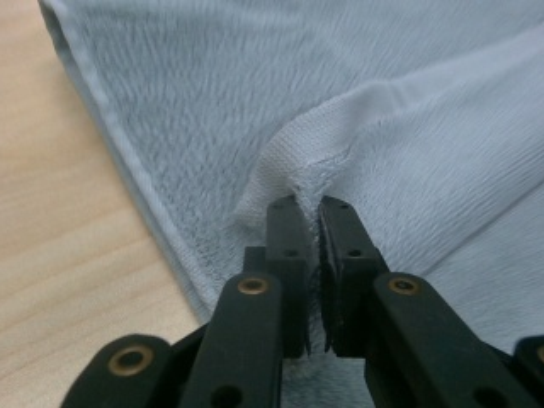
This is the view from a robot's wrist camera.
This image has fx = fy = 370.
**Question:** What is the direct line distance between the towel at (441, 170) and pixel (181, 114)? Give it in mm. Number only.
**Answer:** 114

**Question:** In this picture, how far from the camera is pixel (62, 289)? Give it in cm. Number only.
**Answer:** 11.8

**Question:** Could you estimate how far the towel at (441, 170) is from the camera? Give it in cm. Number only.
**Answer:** 16.2

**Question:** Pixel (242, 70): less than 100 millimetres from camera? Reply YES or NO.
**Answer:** NO.

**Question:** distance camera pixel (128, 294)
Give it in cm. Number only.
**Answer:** 12.0

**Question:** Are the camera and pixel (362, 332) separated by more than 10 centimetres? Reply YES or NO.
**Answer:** NO.

